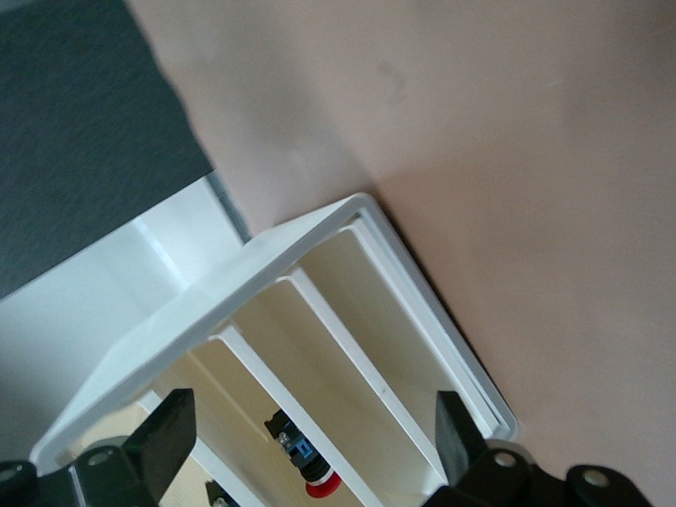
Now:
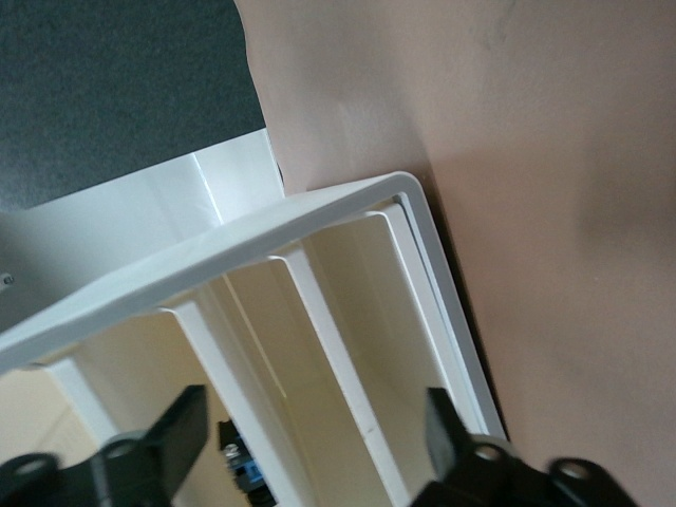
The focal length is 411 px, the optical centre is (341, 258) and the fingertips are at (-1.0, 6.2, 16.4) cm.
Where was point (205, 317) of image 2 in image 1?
[243, 335]
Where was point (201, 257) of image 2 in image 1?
[227, 292]
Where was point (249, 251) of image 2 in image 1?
[265, 277]
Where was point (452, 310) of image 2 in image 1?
[426, 294]
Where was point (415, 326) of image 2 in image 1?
[400, 314]
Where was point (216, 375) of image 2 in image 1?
[262, 378]
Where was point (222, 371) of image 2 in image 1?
[266, 374]
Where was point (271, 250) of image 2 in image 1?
[280, 273]
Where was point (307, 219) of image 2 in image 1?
[301, 242]
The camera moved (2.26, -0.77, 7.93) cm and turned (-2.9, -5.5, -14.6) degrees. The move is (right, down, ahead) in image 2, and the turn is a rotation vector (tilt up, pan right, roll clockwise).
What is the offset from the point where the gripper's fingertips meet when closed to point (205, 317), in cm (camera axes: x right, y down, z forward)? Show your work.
Match in image 1: (243, 335)
Lens distortion: small
Without the rotation = (243, 335) rotated by (2.9, 5.5, 14.6) degrees = (271, 291)
Disparity in x = 271 − 205 = 66 px
Pixels from centre = 271 − 341 = -70 px
Depth = (focal length × move right − pixels from centre × move ahead) / disparity = (411 × 2.26 − (-70) × 7.93) / 66 = (928.86 − (-555.1)) / 66 = 1483.96 / 66 = 22.5 cm
Right of the camera = (x − centre x) × depth / focal length = (205 − 341) × 22.5 / 411 = -7.4 cm
Down from the camera = (y − centre y) × depth / focal length = (317 − 258) × 22.5 / 411 = 3.2 cm
From the fingertips = (right, down, depth) − fingertips = (-7.4, 3.2, 22.5) − (-1.0, 6.2, 16.4) = (-6.4, -3.0, 6.1) cm
Would closing now pinch that exact spot? no
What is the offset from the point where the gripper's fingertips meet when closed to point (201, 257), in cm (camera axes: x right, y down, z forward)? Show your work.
Match in image 1: (227, 292)
Lens distortion: small
Without the rotation = (227, 292) rotated by (2.9, 5.5, 14.6) degrees = (266, 247)
Disparity in x = 266 − 201 = 65 px
Pixels from centre = 266 − 341 = -75 px
Depth = (focal length × move right − pixels from centre × move ahead) / disparity = (411 × 2.26 − (-75) × 7.93) / 65 = (928.86 − (-594.75)) / 65 = 1523.61 / 65 = 23.4 cm
Right of the camera = (x − centre x) × depth / focal length = (201 − 341) × 23.4 / 411 = -8.0 cm
Down from the camera = (y − centre y) × depth / focal length = (257 − 258) × 23.4 / 411 = -0.1 cm
From the fingertips = (right, down, depth) − fingertips = (-8.0, -0.1, 23.4) − (-1.0, 6.2, 16.4) = (-7.0, -6.3, 7.0) cm
Would closing now pinch that exact spot? no
